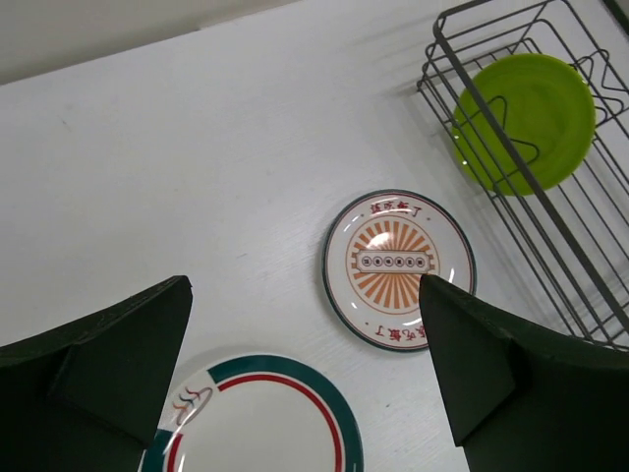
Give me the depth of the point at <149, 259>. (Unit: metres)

0.384 m

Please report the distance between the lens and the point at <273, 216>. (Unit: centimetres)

42.0 cm

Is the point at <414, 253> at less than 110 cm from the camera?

yes

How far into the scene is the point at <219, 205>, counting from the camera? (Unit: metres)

0.411 m

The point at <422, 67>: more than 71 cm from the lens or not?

no

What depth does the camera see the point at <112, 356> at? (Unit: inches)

3.7 in

